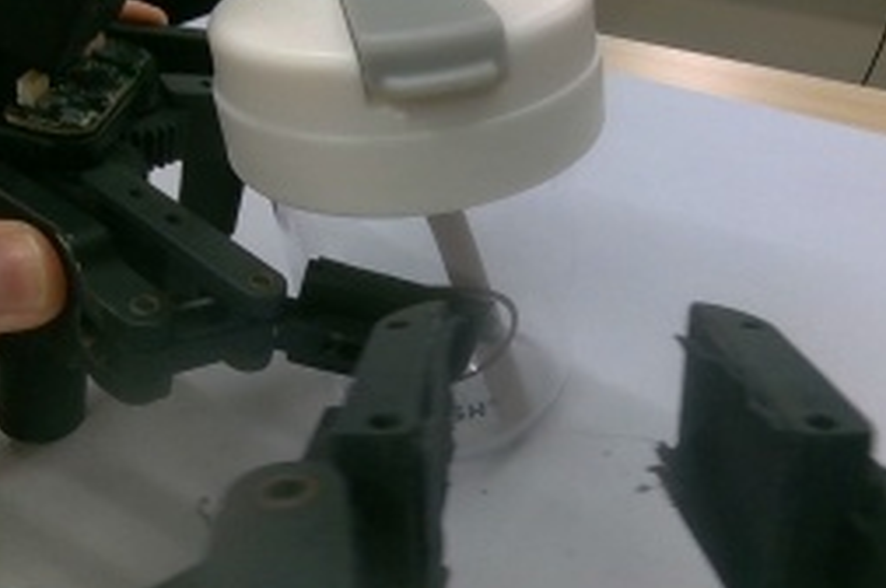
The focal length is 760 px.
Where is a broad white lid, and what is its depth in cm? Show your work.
Pixel: (390, 138)
Endpoints: (219, 102), (595, 60)
Size in the image = sqrt((595 - 219)**2 + (102 - 60)**2) = 378 px
True size ~ 7.2 cm
Depth = focal length * true size / size in the image = 760 * 7.2 / 378 = 14.5 cm
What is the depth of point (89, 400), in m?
0.232
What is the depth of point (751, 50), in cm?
142.0
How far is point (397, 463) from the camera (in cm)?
7.5
